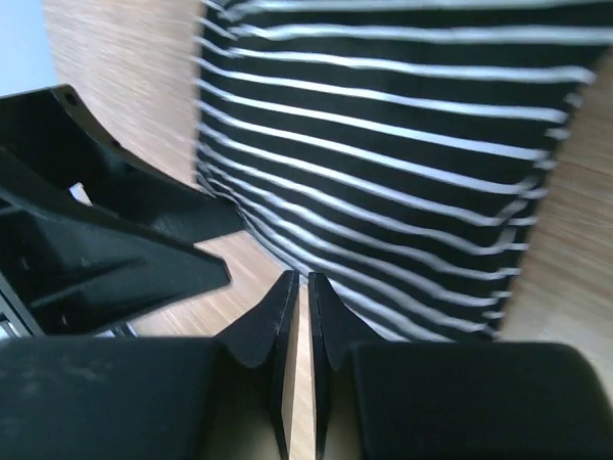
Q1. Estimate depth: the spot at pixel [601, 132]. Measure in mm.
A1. About 108 mm.

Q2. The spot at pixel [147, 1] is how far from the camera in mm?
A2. About 288 mm.

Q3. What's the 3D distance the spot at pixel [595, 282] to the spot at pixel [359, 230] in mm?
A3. About 84 mm.

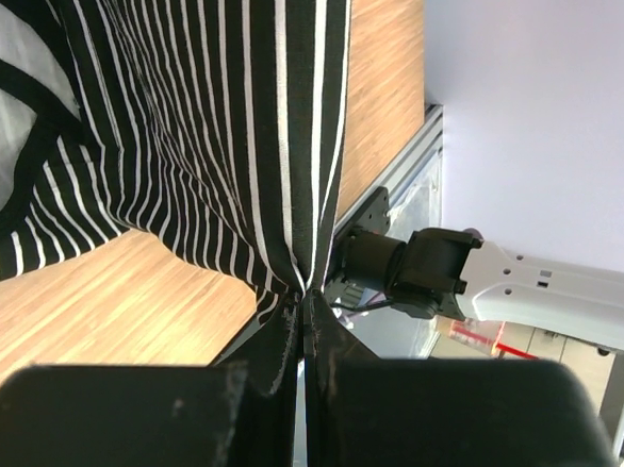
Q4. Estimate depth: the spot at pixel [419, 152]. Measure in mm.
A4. About 613 mm.

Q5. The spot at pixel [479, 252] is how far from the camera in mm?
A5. About 389 mm.

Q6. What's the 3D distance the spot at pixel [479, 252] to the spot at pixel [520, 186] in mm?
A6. About 341 mm.

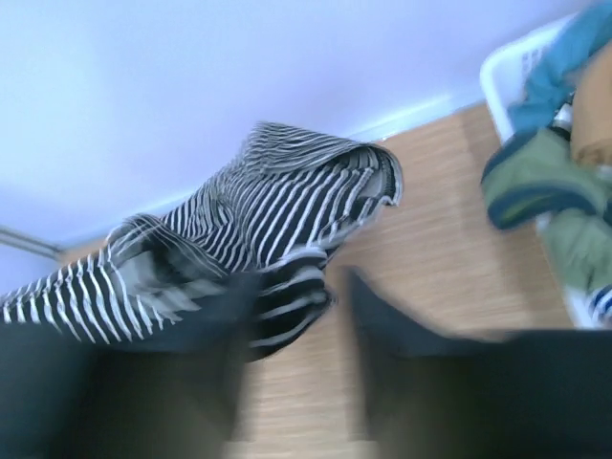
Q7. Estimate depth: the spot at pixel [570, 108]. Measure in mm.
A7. About 359 mm.

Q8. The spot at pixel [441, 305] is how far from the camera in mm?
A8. About 441 mm.

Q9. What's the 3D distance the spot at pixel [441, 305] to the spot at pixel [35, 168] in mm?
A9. About 667 mm.

